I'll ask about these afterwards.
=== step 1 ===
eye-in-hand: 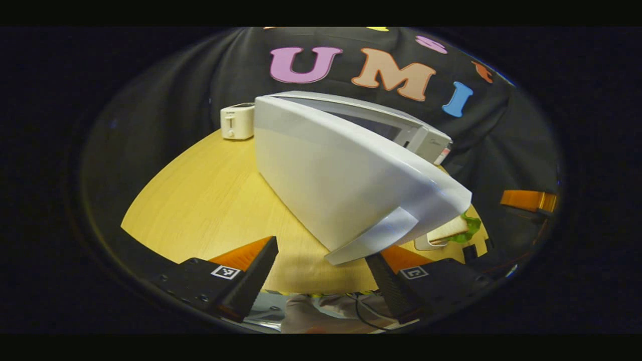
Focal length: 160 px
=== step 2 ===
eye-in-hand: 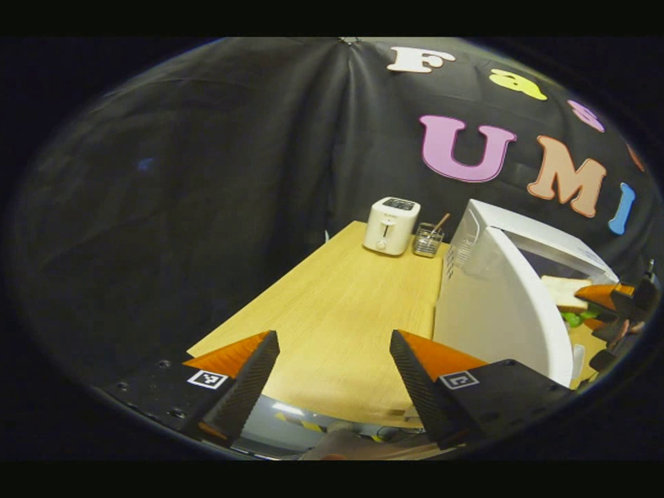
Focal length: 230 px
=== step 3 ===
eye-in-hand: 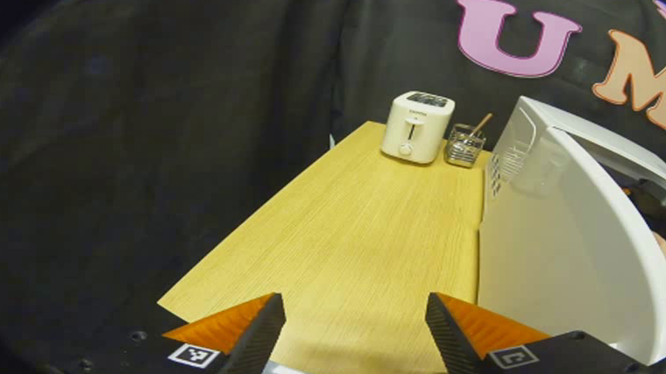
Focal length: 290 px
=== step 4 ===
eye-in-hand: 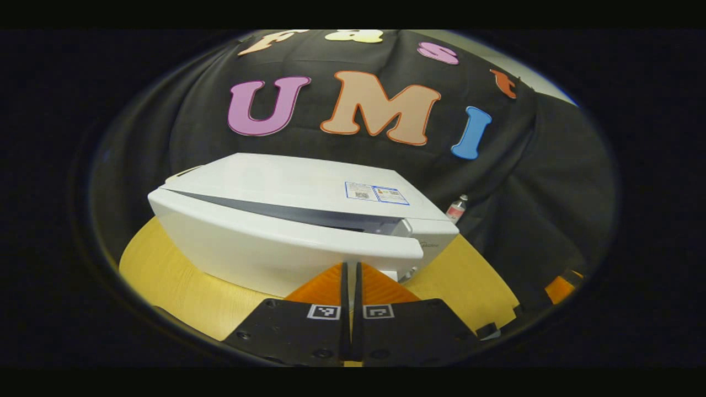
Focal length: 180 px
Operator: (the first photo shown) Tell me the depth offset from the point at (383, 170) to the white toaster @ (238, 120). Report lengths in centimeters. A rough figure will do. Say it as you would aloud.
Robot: thirty-six centimetres
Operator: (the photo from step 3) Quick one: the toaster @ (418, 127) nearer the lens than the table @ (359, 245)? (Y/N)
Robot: N
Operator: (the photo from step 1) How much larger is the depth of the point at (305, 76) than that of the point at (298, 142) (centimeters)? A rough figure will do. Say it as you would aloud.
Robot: thirty-five centimetres
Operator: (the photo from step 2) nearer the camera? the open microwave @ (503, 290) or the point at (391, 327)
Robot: the open microwave @ (503, 290)
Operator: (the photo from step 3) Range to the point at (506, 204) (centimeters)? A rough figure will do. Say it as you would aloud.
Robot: thirty-three centimetres
